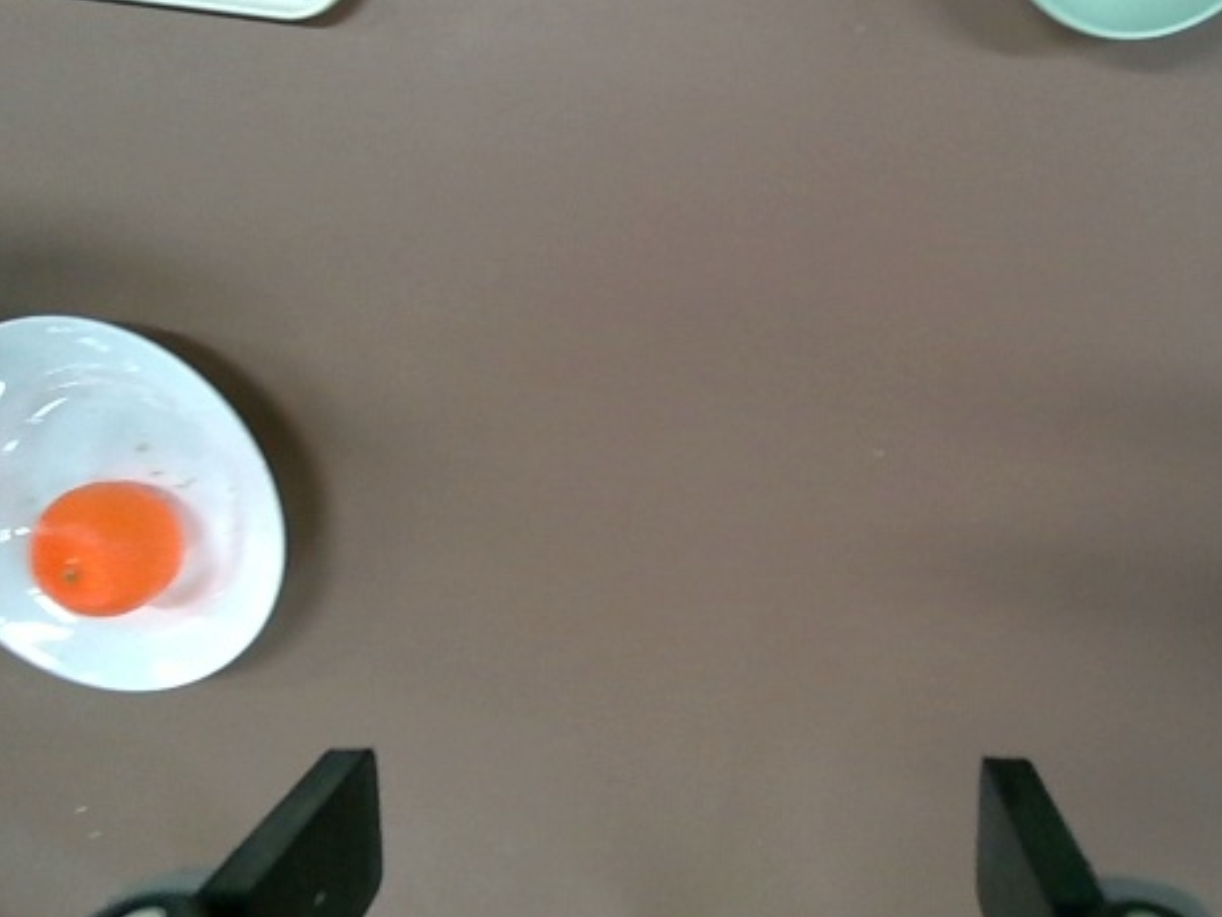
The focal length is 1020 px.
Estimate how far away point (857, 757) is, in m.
0.593
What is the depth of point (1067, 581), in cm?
55.0
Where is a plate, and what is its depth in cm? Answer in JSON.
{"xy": [43, 407], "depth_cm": 57.5}
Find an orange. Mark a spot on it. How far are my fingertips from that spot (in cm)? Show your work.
Where the fingertips would meet: at (687, 781), depth ≈ 16.4 cm
Orange: at (106, 552), depth ≈ 54.2 cm
Forward = object depth − fingertip depth = 54.2 − 16.4 = 37.8 cm
Right of the fingertips ≈ -33.7 cm
Down from the fingertips ≈ 1.6 cm
Distance = √(forward² + right² + down²) = √(37.8² + (-33.7)² + 1.6²) = 50.7 cm
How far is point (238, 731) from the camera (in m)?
0.634
